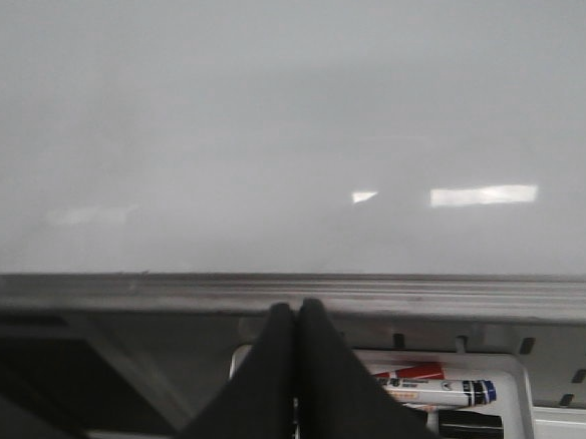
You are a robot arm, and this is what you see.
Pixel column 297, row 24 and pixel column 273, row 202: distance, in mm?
approximately 77 mm
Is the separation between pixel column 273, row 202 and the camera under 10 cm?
no
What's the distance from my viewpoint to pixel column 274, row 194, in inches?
approximately 8.7 in
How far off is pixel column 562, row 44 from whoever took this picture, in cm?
approximately 18.6 cm
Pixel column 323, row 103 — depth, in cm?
approximately 21.0 cm
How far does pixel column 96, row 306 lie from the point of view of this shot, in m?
approximately 0.242 m
